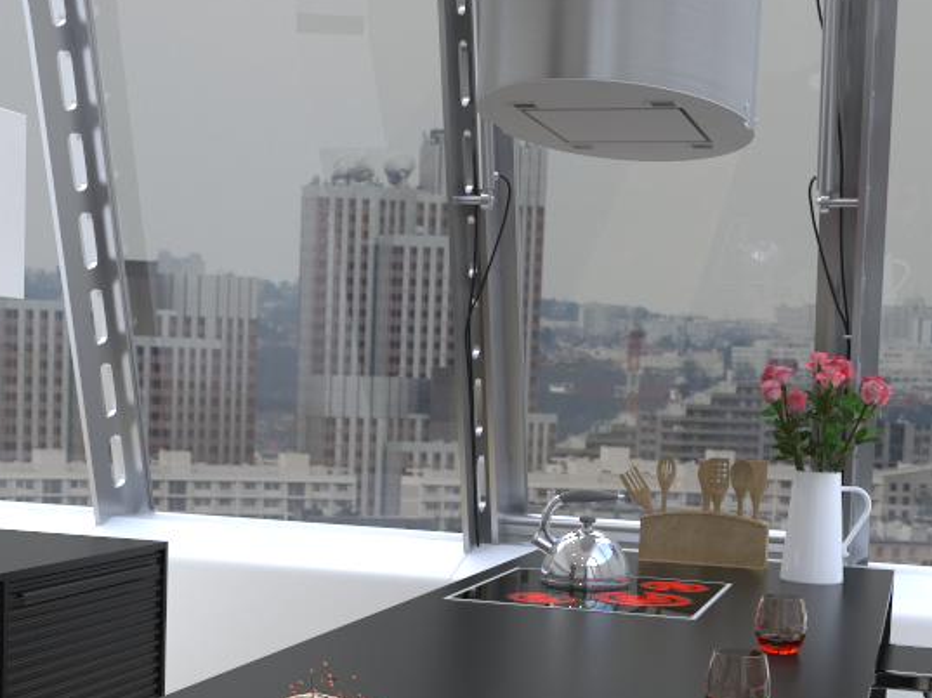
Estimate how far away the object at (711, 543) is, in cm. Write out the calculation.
Opposite edges: (640, 533), (767, 543)
Actual span ≈ 36.0 cm
Apparent span = sqrt((767 - 640)^2 + (543 - 533)^2) = 127 px
Focal length ≈ 1540 px
Distance from the camera = focal length * actual span / apparent span = 1540 * 36.0 / 127 = 436.5 cm
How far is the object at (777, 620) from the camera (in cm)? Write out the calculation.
Opposite edges: (780, 594), (780, 654)
Actual span ≈ 11.5 cm
Apparent span = 654 - 594 = 60 px
Distance from the camera = focal length * actual span / apparent span = 1540 * 11.5 / 60 = 295.2 cm
